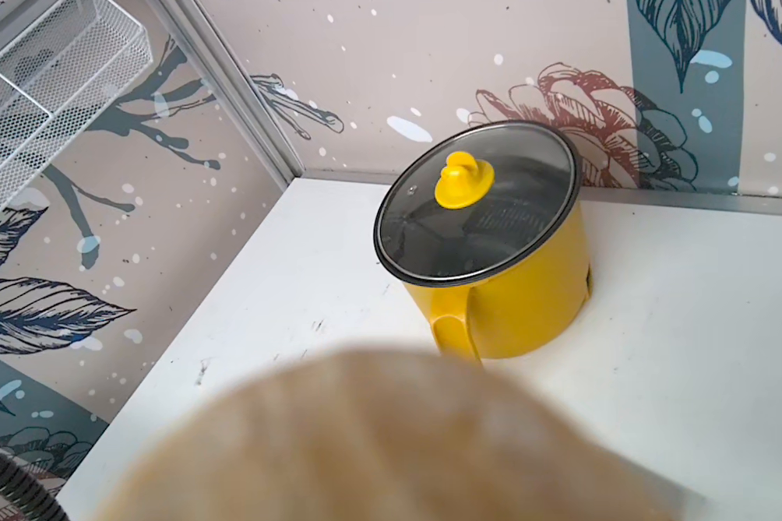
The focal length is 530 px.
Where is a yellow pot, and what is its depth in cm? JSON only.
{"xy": [480, 235], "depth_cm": 39.6}
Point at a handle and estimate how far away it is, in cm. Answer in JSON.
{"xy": [449, 303], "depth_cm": 38.4}
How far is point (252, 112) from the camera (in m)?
0.797
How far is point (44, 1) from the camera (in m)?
0.559
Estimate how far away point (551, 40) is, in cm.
48.4
